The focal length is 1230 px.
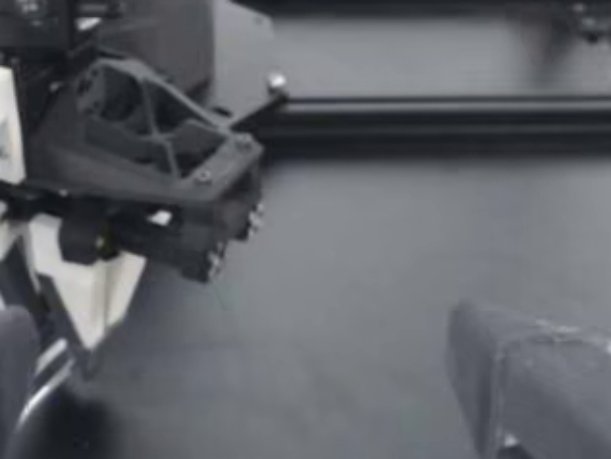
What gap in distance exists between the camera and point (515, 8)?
76.1 centimetres

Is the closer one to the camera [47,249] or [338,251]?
[47,249]

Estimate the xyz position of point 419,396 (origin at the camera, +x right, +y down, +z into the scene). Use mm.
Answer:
(45, 66, 488)

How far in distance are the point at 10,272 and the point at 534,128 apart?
32.5 cm

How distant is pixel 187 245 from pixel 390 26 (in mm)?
373

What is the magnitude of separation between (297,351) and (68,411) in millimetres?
97

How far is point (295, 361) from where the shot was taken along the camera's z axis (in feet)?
1.635

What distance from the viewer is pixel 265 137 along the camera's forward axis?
627 mm

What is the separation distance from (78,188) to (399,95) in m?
0.302

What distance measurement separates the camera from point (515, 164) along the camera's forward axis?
628 millimetres

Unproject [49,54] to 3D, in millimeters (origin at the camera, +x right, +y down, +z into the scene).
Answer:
(-79, -54, 378)

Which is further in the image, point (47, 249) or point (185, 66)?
point (185, 66)

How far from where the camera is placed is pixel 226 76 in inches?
24.81

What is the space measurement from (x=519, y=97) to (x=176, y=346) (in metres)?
0.253

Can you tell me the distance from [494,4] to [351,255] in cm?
27.4

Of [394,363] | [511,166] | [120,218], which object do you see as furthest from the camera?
[511,166]

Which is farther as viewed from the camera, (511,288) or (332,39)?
(332,39)

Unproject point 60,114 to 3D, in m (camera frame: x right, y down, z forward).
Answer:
(-0.076, -0.035, 0.379)

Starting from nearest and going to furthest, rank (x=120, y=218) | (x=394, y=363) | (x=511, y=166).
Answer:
1. (x=120, y=218)
2. (x=394, y=363)
3. (x=511, y=166)

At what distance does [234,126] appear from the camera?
23.55 inches

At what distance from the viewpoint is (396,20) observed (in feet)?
2.420

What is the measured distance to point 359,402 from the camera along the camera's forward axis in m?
0.482

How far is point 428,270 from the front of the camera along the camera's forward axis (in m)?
0.552
